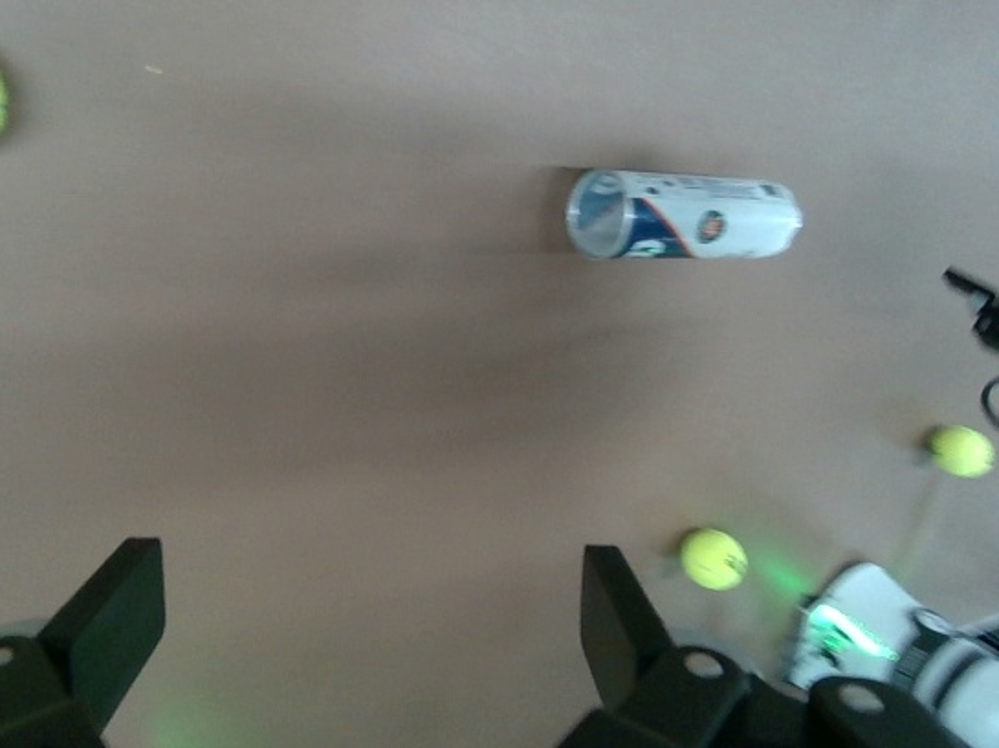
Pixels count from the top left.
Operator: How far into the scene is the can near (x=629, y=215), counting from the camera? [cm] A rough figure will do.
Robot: ~56 centimetres
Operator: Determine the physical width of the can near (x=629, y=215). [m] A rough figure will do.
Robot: ~0.07 metres
